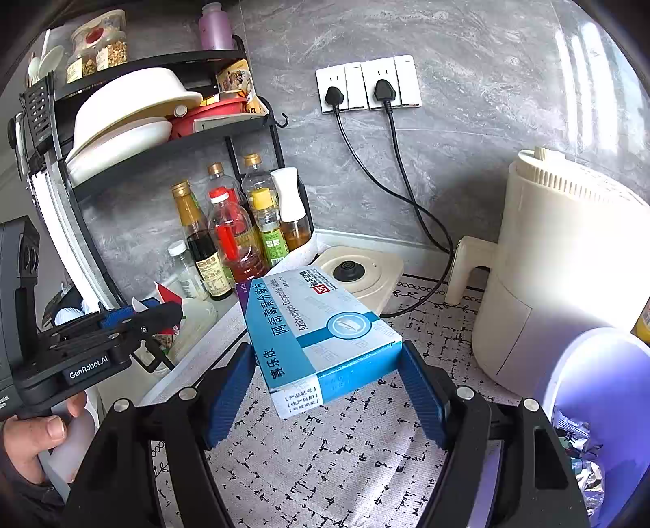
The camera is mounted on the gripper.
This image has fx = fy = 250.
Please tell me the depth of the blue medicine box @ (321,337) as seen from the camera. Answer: 4.4in.
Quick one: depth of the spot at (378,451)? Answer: 8.7in.
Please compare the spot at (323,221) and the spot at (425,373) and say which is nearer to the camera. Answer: The spot at (425,373).
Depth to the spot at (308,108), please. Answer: 15.3in.
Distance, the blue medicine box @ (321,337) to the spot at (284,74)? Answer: 19.5in.
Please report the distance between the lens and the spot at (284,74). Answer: 14.2in.
